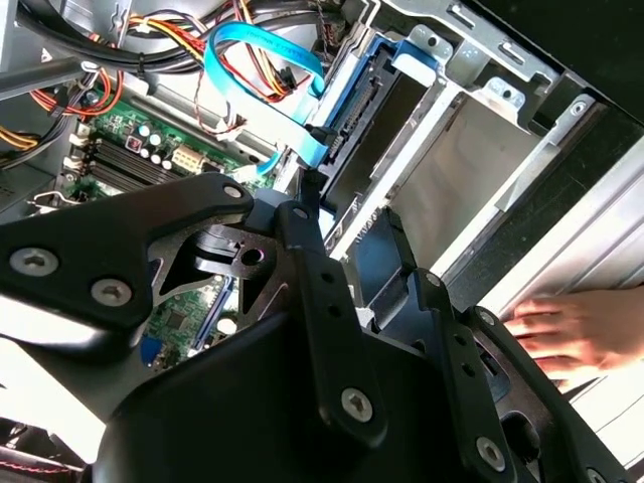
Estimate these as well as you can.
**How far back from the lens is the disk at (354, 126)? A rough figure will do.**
Its depth is about 17 cm.

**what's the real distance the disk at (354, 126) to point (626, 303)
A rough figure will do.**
It's about 37 cm.

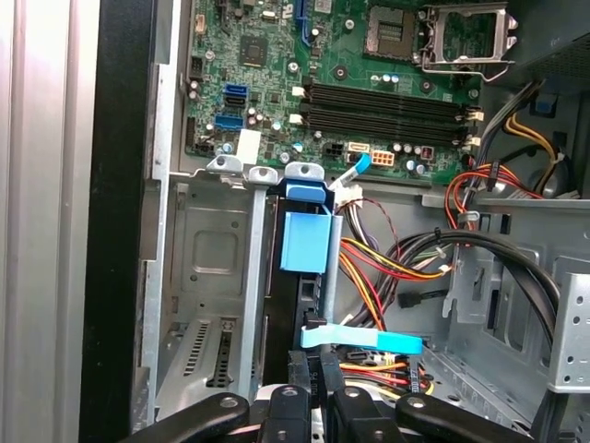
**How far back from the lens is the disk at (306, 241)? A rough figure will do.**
Its depth is about 16 cm.

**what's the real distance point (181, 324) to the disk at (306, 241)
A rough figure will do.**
It's about 20 cm.

